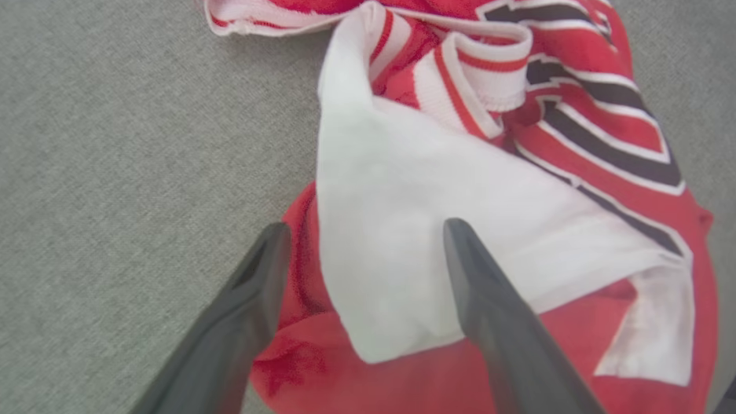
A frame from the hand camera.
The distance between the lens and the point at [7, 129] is 16.9 cm.
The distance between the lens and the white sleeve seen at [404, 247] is 11.3 cm.
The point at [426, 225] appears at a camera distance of 11.3 cm.
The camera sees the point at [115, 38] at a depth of 18.2 cm.
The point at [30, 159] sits 16.5 cm from the camera.
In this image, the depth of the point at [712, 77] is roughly 19.2 cm.
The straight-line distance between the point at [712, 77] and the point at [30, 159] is 33.4 cm.
